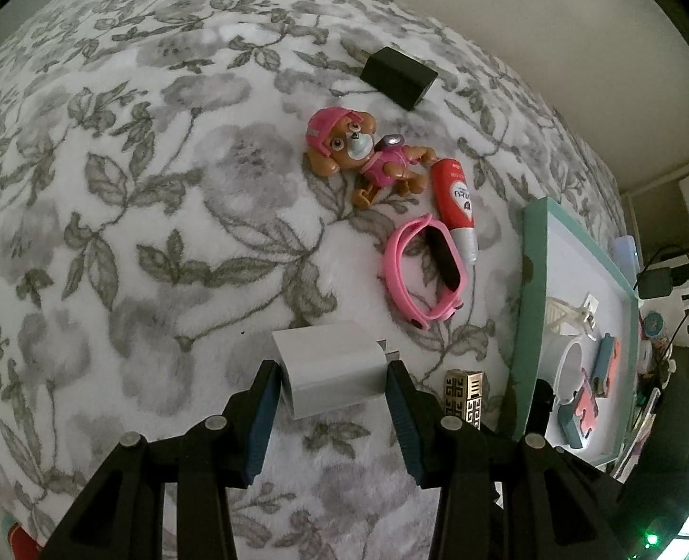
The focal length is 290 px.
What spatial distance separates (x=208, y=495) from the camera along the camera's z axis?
4.6 centimetres

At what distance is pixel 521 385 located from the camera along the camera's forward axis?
17.1cm

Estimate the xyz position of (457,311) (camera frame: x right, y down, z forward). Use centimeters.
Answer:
(7.6, 2.1, 18.4)

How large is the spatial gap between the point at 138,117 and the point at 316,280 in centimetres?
17.1

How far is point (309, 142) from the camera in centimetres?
15.6

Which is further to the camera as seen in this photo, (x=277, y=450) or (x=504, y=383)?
(x=504, y=383)

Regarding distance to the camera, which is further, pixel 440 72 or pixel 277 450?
pixel 440 72

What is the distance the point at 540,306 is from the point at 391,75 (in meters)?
0.21

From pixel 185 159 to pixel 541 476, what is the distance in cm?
21.6

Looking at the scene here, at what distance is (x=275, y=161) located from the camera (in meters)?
0.17

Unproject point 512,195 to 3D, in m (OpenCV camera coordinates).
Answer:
(0.155, -0.078, 0.229)

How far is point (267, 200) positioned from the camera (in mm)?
159

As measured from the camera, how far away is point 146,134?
142mm

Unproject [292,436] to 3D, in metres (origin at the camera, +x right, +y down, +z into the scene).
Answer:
(-0.027, 0.083, 0.138)

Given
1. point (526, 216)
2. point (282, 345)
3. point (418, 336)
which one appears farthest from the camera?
point (526, 216)

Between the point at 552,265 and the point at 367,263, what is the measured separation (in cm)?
19.2

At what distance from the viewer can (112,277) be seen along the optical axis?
0.12 metres

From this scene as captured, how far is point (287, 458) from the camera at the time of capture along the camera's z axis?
0.13m

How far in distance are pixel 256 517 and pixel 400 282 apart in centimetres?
16.0

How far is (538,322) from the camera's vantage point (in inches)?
6.87

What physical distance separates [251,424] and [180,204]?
0.13 m

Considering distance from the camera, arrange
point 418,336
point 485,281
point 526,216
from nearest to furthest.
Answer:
point 418,336 < point 485,281 < point 526,216

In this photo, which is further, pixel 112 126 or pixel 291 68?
pixel 291 68
